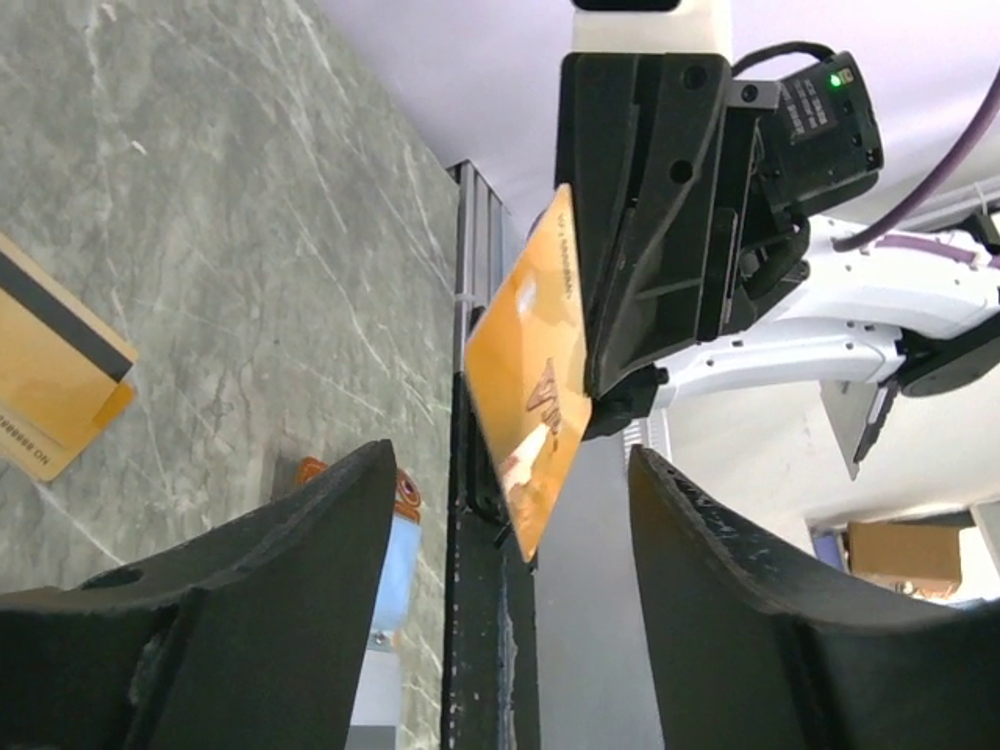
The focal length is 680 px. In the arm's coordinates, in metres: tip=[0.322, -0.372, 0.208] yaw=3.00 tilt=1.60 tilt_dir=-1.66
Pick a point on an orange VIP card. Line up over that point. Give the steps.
Orange VIP card: pixel (527, 339)
Going straight down, the gripper lands at: (509, 457)
Error right in the image ≈ -0.019 m (measured in the arm's xy plane; from this camera angle, the point appears right of the landing spot)
Error up in the image ≈ 0.012 m
Image right, in the arm's axes = (cos(yaw), sin(yaw)) = (cos(3.00), sin(3.00)) = (-0.990, 0.141)
Image up, in the arm's axes = (-sin(yaw), cos(yaw)) = (-0.141, -0.990)
Move = error right × image right + error up × image up = -0.019 × (-0.990, 0.141) + 0.012 × (-0.141, -0.990) = (0.017, -0.015) m
Goal = tip + move = (0.322, -0.372) + (0.017, -0.015) = (0.339, -0.387) m
Distance to move = √(0.017² + (-0.015)²) = 0.023 m
Lined up before the move (within 0.02 m)? 0.023 ≥ 0.02, so no
